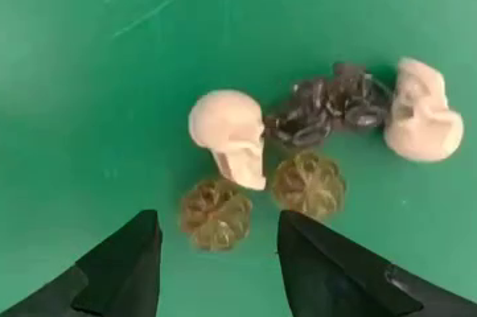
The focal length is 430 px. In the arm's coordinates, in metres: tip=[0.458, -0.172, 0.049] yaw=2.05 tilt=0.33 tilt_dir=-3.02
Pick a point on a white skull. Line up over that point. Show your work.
White skull: at (226, 120)
Going straight down, the gripper lands at: (211, 224)
Offset right in the image ≈ 0.003 m
Offset up in the image ≈ 0.028 m
Image right, in the arm's axes = (cos(yaw), sin(yaw)) = (cos(2.05), sin(2.05)) = (-0.461, 0.887)
Image up, in the arm's axes = (-sin(yaw), cos(yaw)) = (-0.887, -0.461)
Move = offset right × image right + offset up × image up = 0.003 × (-0.461, 0.887) + 0.028 × (-0.887, -0.461) = (-0.026, -0.010) m
New position = tip + move = (0.458, -0.172) + (-0.026, -0.010) = (0.432, -0.182) m
Distance to move = √((-0.026)² + (-0.010)²) = 0.028 m
Lined up already (within 0.02 m)? 0.028 ≥ 0.02, so no
